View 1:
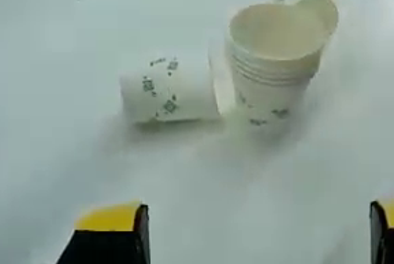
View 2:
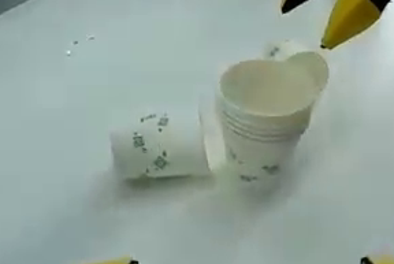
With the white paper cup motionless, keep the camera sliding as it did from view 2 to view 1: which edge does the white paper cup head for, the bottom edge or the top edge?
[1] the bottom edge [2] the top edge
2
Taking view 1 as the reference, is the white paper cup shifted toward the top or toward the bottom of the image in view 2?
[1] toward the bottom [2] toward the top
1
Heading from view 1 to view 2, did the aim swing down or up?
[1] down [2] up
2
